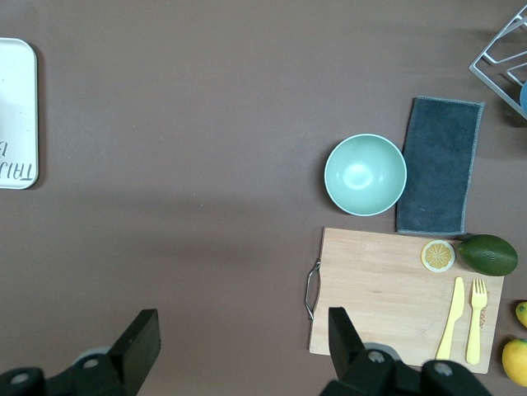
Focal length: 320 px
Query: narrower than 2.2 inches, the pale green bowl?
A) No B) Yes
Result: A
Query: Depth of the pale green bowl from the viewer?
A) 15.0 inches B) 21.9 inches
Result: B
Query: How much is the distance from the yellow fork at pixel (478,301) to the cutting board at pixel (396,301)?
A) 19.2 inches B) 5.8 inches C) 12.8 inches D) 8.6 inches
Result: B
